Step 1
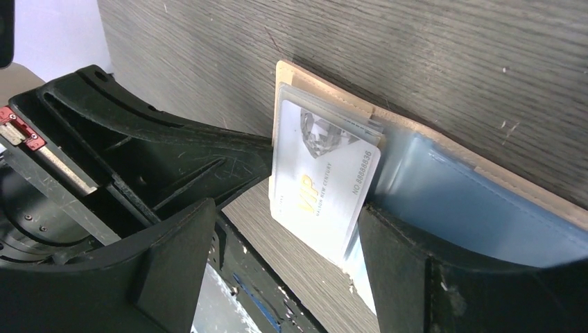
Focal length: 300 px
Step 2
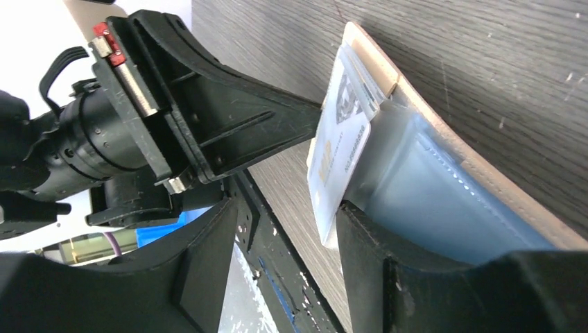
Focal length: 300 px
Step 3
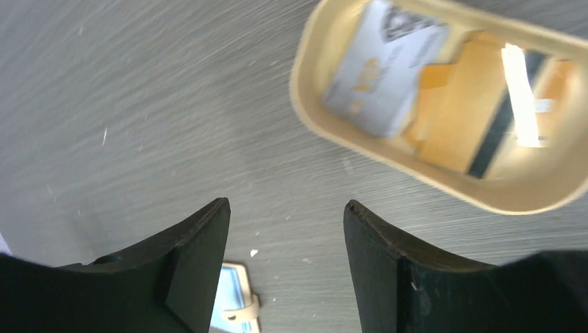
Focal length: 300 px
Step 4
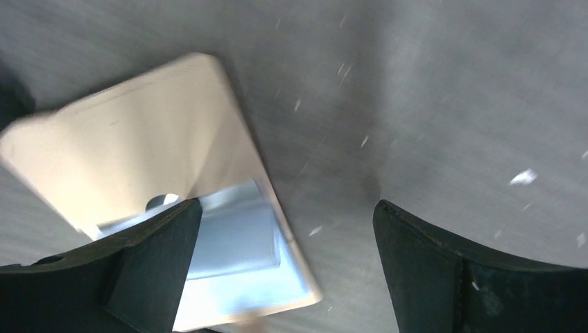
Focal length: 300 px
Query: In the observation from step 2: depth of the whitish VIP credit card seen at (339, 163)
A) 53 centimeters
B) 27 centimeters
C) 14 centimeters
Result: C
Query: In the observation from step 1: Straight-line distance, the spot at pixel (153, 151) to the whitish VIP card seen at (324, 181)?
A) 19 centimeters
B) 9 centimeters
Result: B
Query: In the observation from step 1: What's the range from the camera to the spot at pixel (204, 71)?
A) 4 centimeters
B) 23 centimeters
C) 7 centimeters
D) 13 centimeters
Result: B
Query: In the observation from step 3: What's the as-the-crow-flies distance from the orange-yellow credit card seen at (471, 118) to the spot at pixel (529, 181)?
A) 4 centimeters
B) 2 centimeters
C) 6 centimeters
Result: C
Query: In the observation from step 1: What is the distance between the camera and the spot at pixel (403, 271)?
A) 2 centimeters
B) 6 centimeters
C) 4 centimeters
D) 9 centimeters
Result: D
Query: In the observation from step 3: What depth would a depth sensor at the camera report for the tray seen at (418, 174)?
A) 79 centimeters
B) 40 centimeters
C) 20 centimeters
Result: C
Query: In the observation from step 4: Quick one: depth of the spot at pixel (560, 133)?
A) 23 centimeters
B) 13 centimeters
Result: B
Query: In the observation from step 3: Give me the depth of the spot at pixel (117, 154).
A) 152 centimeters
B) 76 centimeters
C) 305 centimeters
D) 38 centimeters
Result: D
